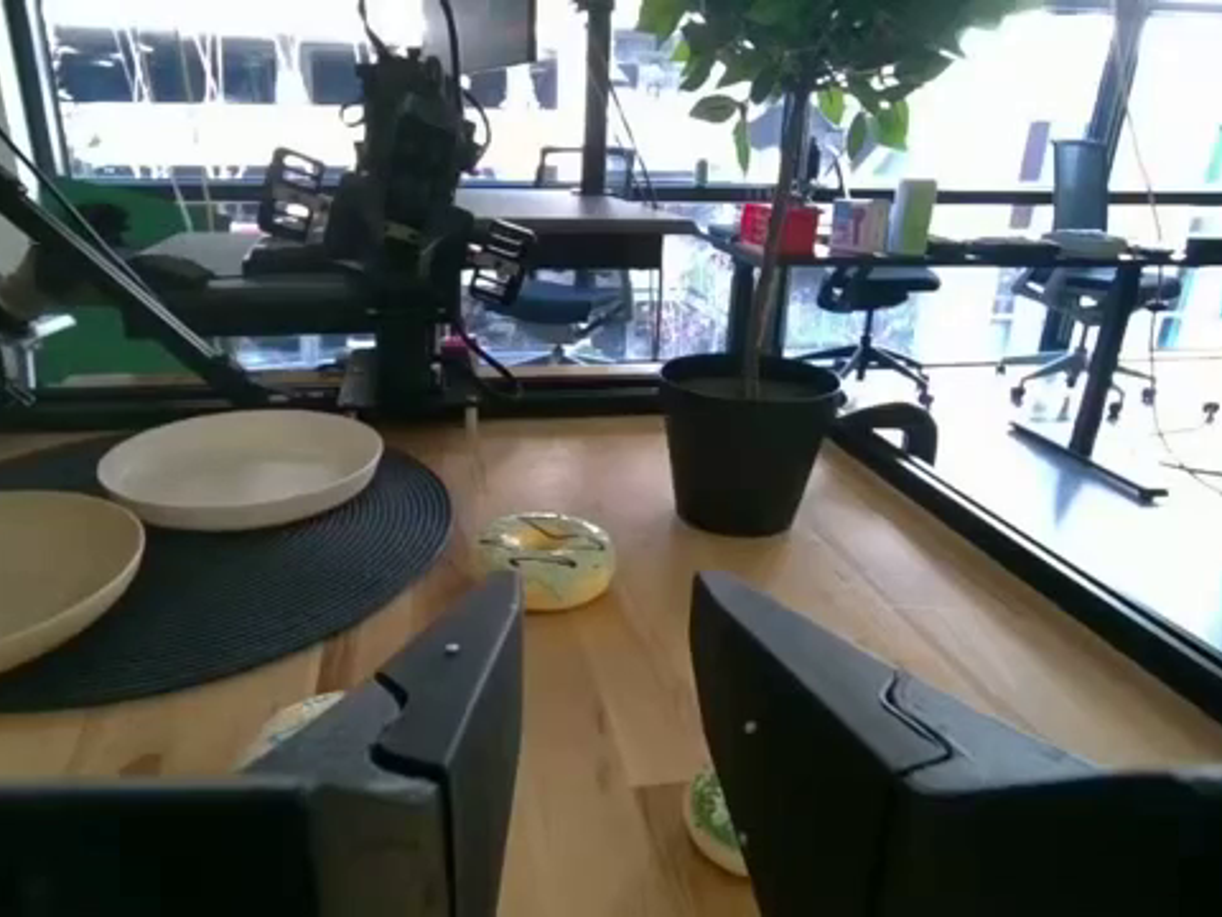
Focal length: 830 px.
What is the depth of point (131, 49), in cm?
298.6
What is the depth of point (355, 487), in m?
0.568
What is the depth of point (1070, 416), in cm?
351.0
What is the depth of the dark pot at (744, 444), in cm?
52.0
